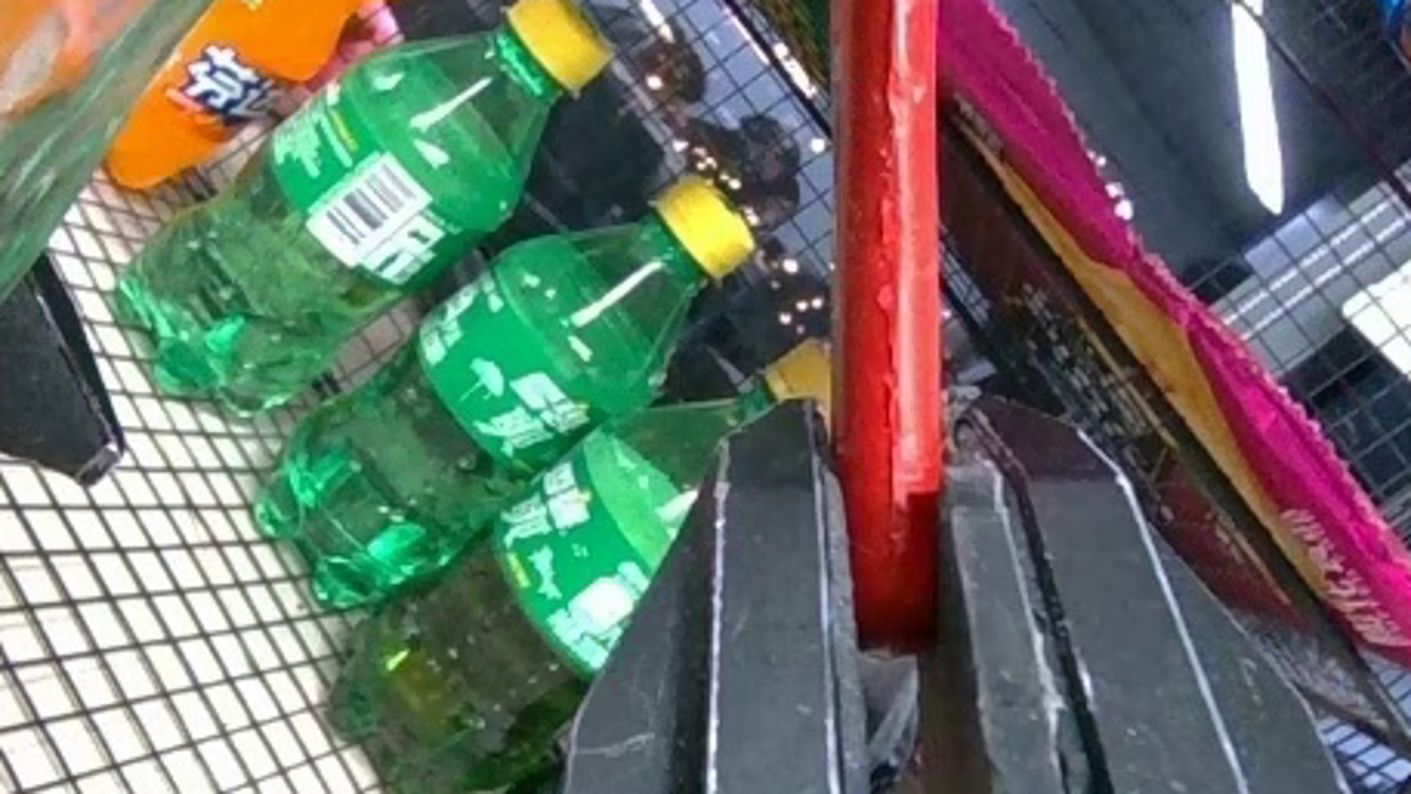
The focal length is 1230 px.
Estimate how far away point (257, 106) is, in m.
0.380
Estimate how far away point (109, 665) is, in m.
0.256
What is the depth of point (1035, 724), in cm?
6.6
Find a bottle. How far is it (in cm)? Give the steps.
Position in the image: (551, 347)
Edge pixels: (303, 550), (724, 205)
Span in the image = √((724 - 303)² + (550 - 205)²) = 544 px
True span ≈ 15.5 cm
Distance from the camera = focal length · true span / span in the image = 1230 · 15.5 / 544 = 35.0 cm
